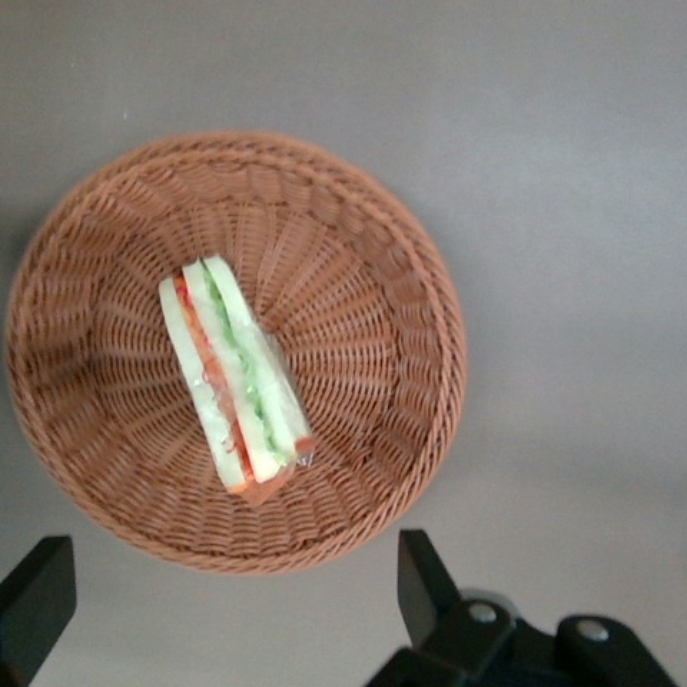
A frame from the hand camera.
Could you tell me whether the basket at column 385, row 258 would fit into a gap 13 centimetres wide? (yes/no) No
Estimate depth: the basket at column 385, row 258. 354 millimetres
